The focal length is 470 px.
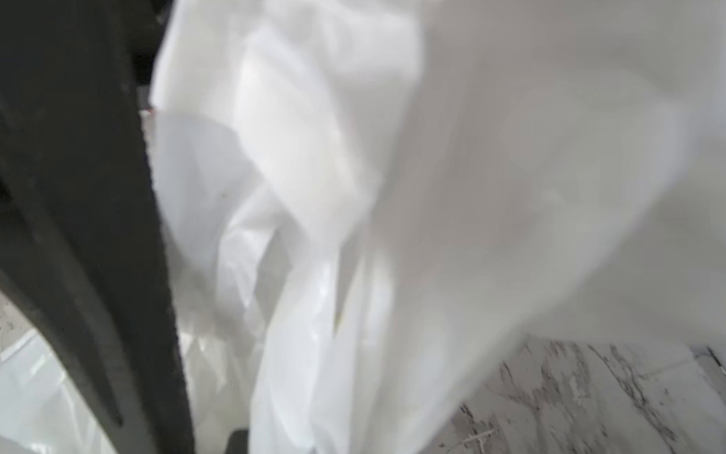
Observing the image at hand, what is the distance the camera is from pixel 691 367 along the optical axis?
1.672ft

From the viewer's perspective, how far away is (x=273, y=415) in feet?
0.25

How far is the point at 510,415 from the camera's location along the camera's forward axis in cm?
42.8

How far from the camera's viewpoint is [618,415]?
0.46 metres
